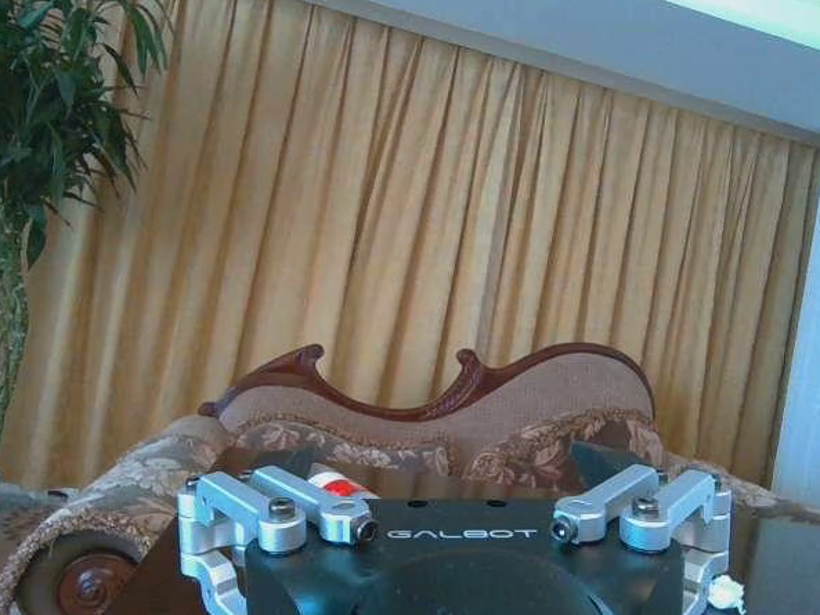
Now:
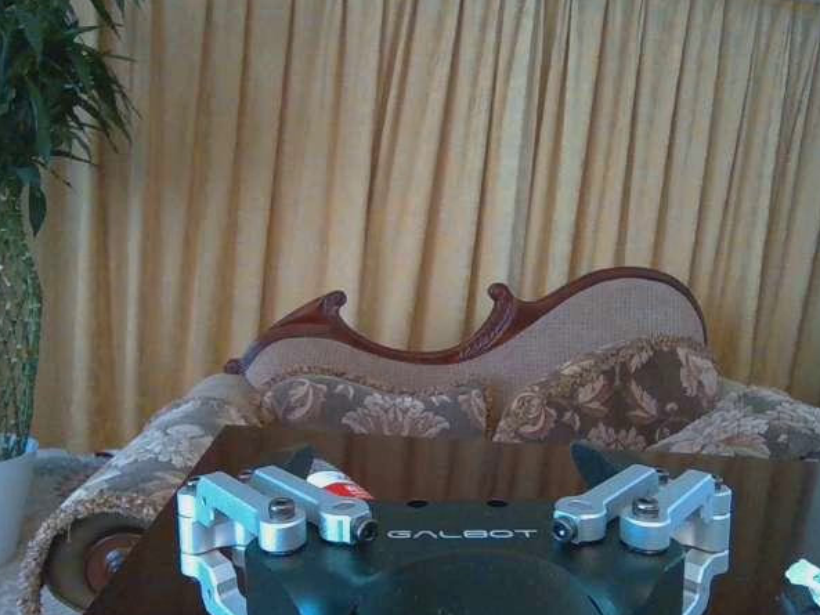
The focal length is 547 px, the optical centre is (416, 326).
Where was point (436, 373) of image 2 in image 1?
[403, 429]
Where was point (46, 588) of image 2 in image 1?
[15, 605]
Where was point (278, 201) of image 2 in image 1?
[265, 256]
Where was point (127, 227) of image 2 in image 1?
[116, 268]
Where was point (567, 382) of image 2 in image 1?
[525, 445]
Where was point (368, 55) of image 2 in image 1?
[362, 134]
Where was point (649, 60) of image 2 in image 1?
[611, 161]
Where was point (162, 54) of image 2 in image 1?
[171, 114]
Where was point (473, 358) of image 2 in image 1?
[439, 418]
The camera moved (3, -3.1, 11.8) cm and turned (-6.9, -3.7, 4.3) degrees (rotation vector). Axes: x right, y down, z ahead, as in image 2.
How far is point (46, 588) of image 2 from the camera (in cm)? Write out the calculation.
Match in image 1: (15, 605)
Lens distortion: small
With the camera's turn undone = (15, 605) rotated by (6.9, 3.7, -4.3) degrees = (103, 542)
Shift in x = 103 - 46 = 57 px
Pixels from centre = 103 - 416 = -313 px
Depth = (focal length × move right - pixels from centre × move ahead) / shift = (547 × 3 - (-313) × 11.8) / 57 = (1641 - (-3693.4)) / 57 = 5334.4 / 57 = 93.6 cm
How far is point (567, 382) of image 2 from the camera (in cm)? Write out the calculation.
Match in image 1: (525, 445)
Lens distortion: small
With the camera's turn undone = (525, 445) rotated by (6.9, 3.7, -4.3) degrees = (566, 369)
Shift in y = 369 - 382 = -13 px
Pixels from centre = 369 - 326 = 43 px
Depth = (focal length × move down - pixels from centre × move ahead) / shift = (547 × (-3.1) - 43 × 11.8) / (-13) = (-1695.7 - 507.4) / (-13) = -2203.1 / (-13) = 169.5 cm
